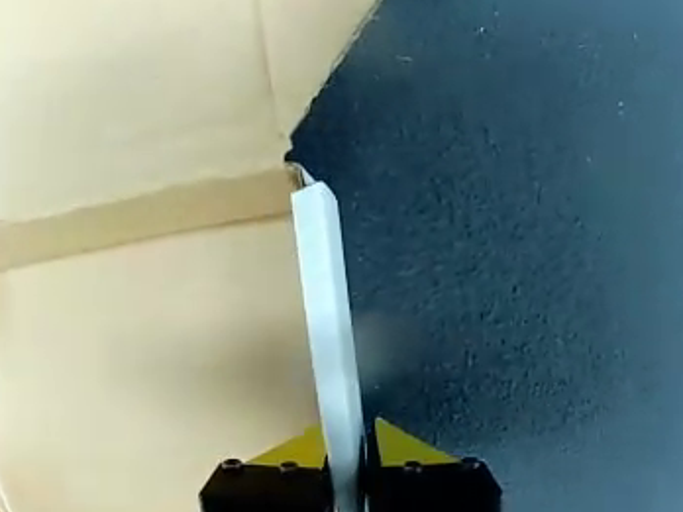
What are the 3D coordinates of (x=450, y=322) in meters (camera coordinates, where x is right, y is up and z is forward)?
(0.029, -0.018, 0.106)

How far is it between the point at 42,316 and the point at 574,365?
0.17 metres

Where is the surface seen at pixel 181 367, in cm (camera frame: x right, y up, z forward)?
(-4.7, -3.2, 11.0)

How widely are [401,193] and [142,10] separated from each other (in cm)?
10.2

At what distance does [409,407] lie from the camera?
0.11 meters

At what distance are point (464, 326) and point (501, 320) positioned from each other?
0.035 ft

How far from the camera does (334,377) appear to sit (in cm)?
7.6

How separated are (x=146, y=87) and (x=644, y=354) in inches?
6.74

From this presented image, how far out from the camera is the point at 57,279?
113 millimetres

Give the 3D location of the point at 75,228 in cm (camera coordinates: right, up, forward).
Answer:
(-8.3, 1.0, 11.0)

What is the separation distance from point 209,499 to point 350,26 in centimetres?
11.9

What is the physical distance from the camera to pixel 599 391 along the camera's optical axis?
4.05 inches

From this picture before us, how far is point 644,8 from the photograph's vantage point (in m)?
0.09

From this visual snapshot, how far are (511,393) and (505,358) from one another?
0.01m

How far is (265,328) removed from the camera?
10.7cm

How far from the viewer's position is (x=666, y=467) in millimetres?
101

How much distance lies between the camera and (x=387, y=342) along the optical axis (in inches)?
4.25

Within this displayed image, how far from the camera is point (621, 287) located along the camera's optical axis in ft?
0.33
